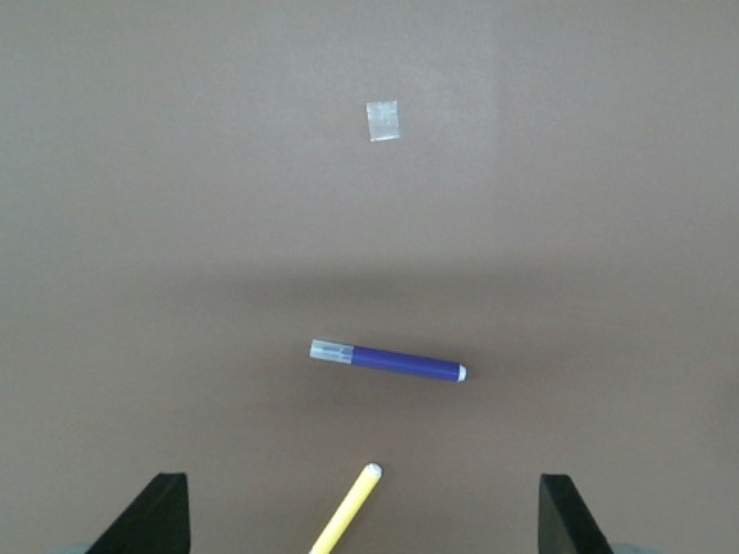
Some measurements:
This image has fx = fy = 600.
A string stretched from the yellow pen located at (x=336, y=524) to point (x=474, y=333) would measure 0.210 metres.
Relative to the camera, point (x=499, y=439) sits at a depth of 0.525 metres.
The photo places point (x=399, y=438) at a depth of 0.530 metres.
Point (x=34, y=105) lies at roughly 0.495 metres from the camera.
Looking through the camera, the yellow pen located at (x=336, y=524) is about 0.535 metres away.
